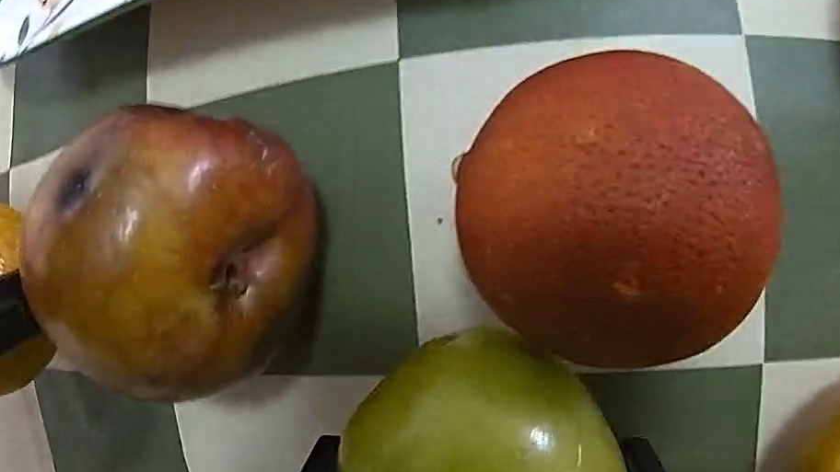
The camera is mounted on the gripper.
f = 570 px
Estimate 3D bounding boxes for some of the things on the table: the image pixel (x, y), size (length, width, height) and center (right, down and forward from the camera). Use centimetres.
1. brown bruised apple: [168, 253]; [5.2, 3.9, 6.3]; [-4.5, 0.1, 11.1] cm

